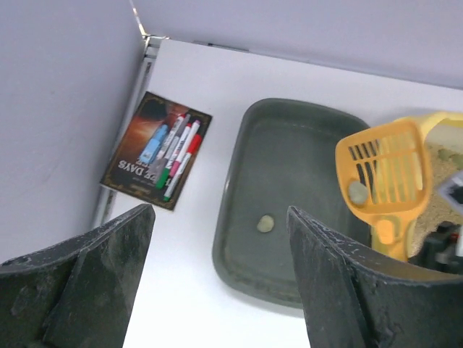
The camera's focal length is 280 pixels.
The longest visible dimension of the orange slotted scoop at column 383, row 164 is 0.152 metres.
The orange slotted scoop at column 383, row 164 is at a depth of 0.345 metres.
